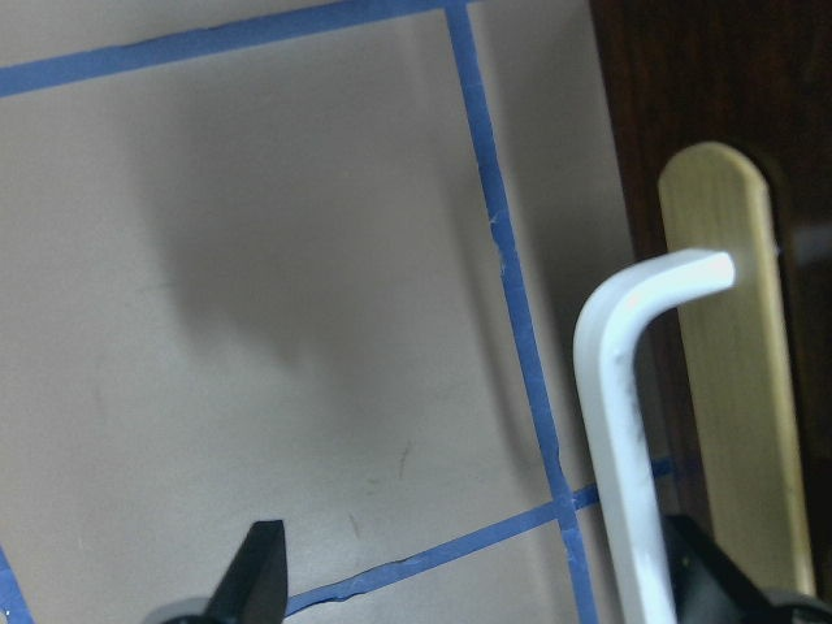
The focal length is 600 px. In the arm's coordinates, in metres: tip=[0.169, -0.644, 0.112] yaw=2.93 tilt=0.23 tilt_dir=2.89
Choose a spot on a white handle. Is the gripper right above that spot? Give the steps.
White handle: at (663, 282)
Where the gripper would land: (391, 413)
Error right in the image ≈ 0.059 m
Error up in the image ≈ 0.064 m
Image right, in the arm's axes = (cos(yaw), sin(yaw)) = (cos(2.93), sin(2.93)) = (-0.978, 0.210)
Image up, in the arm's axes = (-sin(yaw), cos(yaw)) = (-0.210, -0.978)
Move = error right · image right + error up · image up = 0.059 · (-0.978, 0.210) + 0.064 · (-0.210, -0.978) = (-0.071, -0.050) m
Goal = tip + move = (0.169, -0.644) + (-0.071, -0.050) = (0.098, -0.694) m
Distance to move = √((-0.071)² + (-0.050)²) = 0.087 m
Lined up (within 0.02 m)? 0.087 ≥ 0.02, so no
